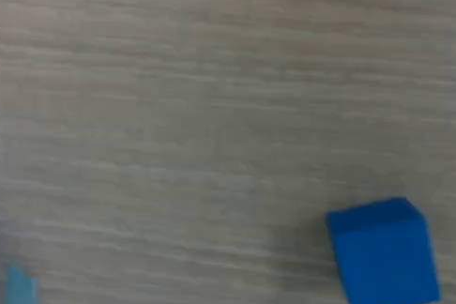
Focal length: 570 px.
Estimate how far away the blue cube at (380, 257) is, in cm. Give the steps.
Actual size ~ 2.6 cm
Edges: (337, 267), (430, 246)
Size in pixels = sqrt((430 - 337)**2 + (267 - 246)**2) = 95 px
Depth = focal length * actual size / size in pixels = 570 * 2.6 / 95 = 15.6 cm
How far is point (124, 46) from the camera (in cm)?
17.5
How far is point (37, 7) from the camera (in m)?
0.174
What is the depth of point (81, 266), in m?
0.194
